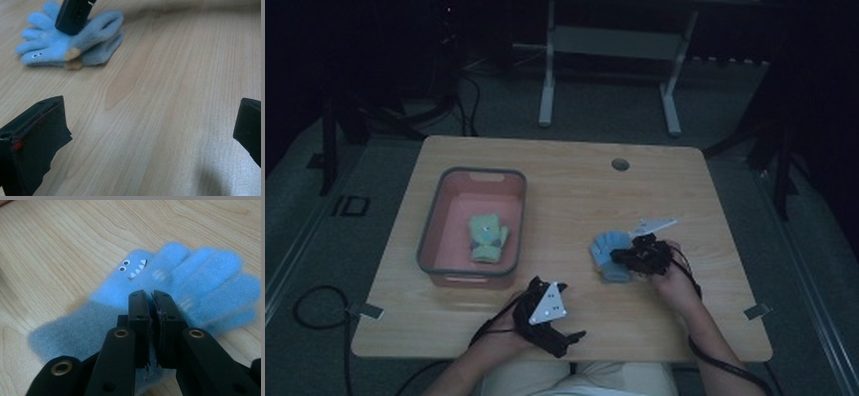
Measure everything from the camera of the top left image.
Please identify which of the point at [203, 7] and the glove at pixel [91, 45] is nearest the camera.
The glove at pixel [91, 45].

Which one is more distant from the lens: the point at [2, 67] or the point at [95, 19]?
The point at [2, 67].

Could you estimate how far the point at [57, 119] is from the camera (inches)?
3.1 inches.

